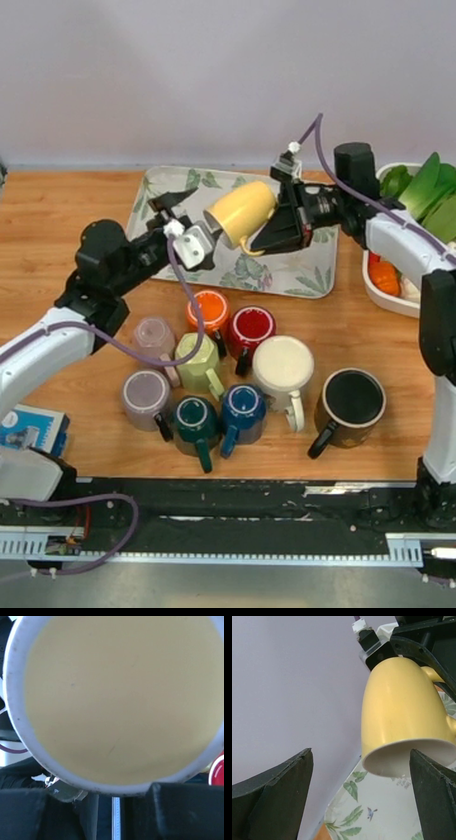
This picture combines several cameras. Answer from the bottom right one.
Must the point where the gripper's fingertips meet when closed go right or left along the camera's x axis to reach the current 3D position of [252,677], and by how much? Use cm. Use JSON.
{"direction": "left", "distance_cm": 21.1}

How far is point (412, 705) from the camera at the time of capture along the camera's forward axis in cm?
15.0

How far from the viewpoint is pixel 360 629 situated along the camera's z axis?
0.241 meters

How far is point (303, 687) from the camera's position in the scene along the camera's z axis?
516mm

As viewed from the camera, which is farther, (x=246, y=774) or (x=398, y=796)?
(x=246, y=774)

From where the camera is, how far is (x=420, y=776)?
117 millimetres

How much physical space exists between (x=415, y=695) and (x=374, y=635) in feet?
0.393

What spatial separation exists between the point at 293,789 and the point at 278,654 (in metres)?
0.436

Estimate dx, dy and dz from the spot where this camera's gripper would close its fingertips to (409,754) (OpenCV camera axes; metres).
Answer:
(0.047, 0.006, 0.031)

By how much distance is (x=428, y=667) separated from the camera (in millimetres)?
180

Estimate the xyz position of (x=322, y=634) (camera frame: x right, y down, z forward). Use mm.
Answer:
(-54, -238, 517)

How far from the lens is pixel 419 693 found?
0.155 meters

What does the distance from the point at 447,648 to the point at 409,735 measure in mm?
97

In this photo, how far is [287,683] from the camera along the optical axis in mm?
497

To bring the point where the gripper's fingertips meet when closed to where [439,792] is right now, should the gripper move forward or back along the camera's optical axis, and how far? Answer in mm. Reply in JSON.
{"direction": "back", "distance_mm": 59}

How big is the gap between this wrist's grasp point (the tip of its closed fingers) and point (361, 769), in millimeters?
426

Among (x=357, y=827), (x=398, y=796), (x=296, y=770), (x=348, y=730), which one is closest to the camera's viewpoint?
(x=296, y=770)

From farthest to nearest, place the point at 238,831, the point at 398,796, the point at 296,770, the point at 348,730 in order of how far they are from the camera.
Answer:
the point at 348,730, the point at 398,796, the point at 296,770, the point at 238,831

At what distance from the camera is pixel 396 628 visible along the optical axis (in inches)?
8.03

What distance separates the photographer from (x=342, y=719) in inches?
22.82

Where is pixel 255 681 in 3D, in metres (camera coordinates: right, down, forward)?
(-0.196, -0.104, 0.465)

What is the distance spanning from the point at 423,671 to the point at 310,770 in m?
0.127

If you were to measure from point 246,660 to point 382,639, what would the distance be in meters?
0.333

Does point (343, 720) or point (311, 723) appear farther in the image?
point (343, 720)

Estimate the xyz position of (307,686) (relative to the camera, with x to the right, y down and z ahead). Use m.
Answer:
(-0.090, -0.105, 0.520)
